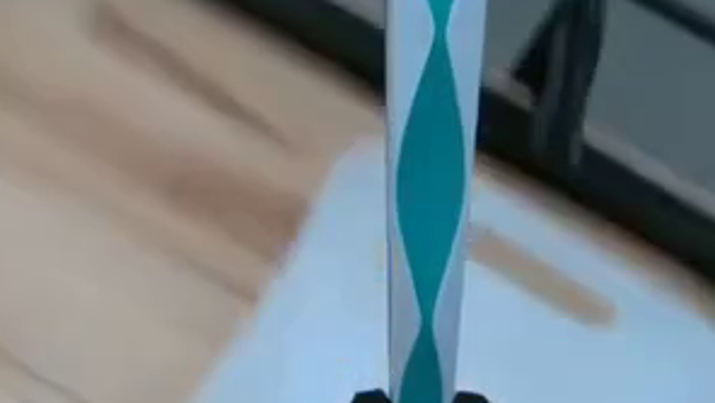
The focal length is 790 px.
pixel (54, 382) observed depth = 25.0 centimetres.
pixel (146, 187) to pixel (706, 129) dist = 161.6 centimetres.
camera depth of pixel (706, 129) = 168.3 centimetres.
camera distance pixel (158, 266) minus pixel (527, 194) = -5.8 centimetres.
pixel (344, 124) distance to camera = 33.3 centimetres.
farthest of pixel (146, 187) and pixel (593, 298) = Pixel (146, 187).
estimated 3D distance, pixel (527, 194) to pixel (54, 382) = 20.3 centimetres.
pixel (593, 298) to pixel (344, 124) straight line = 13.5 centimetres.
